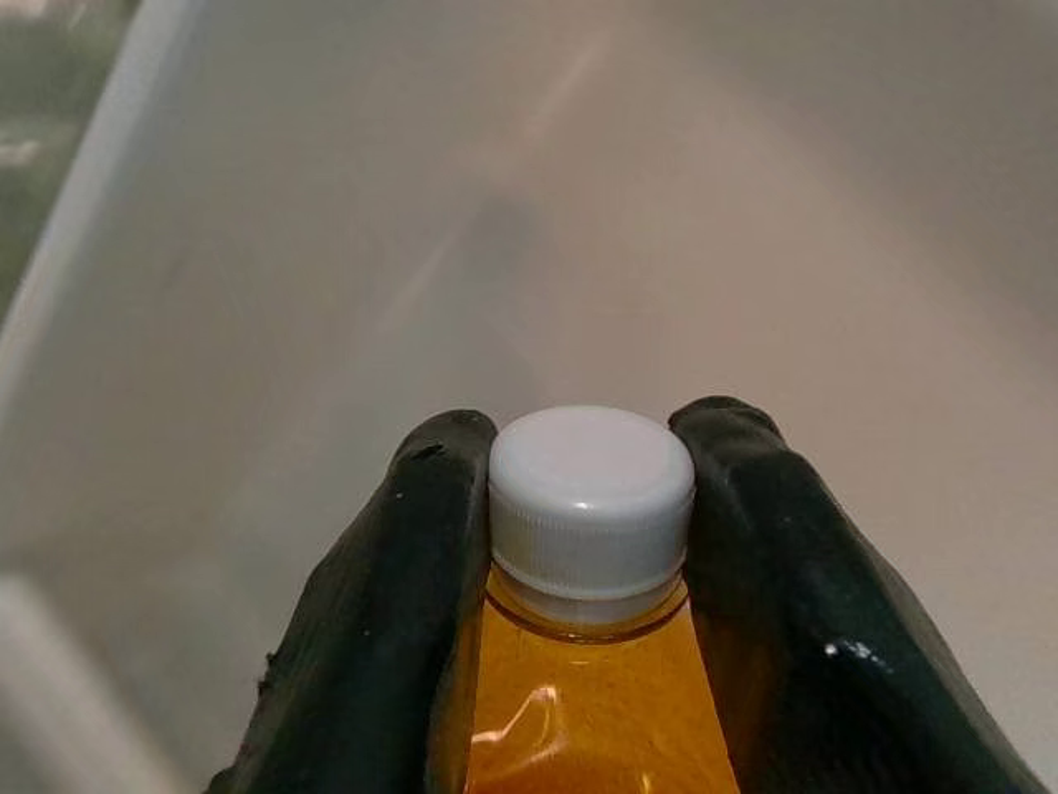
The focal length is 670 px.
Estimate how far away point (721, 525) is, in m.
0.072
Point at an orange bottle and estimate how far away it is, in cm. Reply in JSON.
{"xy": [582, 563], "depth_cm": 7.6}
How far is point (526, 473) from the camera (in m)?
0.079
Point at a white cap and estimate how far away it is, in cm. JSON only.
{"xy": [589, 483], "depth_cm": 7.8}
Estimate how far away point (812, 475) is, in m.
0.072
